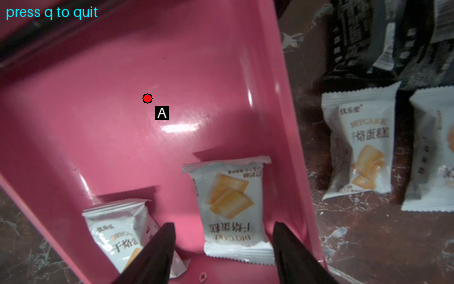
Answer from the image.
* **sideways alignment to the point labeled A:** 5 cm left
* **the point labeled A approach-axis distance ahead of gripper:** 4 cm
